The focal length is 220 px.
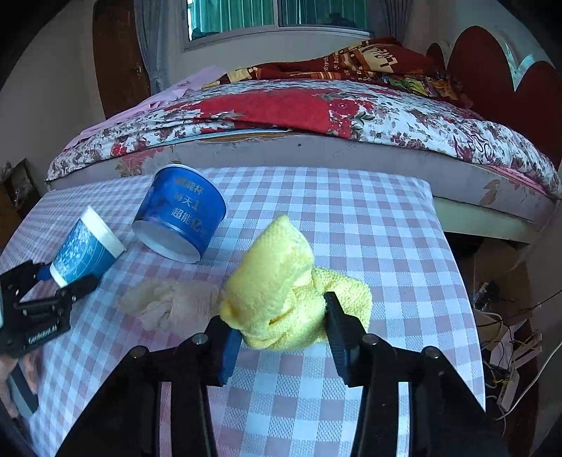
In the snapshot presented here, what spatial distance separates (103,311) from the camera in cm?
15.2

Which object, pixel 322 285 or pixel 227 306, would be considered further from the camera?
pixel 322 285

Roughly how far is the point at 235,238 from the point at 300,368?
13.3 cm

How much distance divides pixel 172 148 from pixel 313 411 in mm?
459

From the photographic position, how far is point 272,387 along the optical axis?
114mm

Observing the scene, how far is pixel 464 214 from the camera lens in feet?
1.252

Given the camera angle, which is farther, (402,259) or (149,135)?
(149,135)

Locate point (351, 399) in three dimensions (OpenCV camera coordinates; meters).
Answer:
(0.042, 0.097, 0.103)

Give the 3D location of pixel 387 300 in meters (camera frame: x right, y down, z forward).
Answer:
(0.081, 0.045, 0.148)

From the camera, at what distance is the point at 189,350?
0.229 ft

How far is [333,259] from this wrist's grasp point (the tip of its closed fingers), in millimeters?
70

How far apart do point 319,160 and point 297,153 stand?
3.9 centimetres

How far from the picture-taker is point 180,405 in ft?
0.144

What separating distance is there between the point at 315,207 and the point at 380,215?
0.072m

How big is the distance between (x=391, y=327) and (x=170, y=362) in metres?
0.140

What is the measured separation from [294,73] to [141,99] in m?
1.645

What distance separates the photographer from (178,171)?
15.1 cm

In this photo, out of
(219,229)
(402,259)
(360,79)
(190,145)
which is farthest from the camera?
(360,79)

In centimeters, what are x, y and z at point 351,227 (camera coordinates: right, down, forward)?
(6.8, -1.4, 20.6)

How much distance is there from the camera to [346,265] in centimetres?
17.5

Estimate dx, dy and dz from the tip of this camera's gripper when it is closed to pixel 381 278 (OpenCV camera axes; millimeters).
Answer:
(80, -6, 33)

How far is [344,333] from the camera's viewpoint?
0.081 metres

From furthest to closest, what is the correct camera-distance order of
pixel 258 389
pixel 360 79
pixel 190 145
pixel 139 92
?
pixel 139 92 > pixel 360 79 > pixel 190 145 > pixel 258 389

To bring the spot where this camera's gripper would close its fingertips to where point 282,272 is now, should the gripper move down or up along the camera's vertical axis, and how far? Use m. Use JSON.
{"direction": "up", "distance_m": 0.025}

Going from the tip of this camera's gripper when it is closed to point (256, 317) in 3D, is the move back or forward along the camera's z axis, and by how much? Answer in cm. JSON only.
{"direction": "back", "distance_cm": 4.7}

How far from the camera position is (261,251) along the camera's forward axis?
3.22 inches

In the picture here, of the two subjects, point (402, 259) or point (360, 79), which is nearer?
point (402, 259)
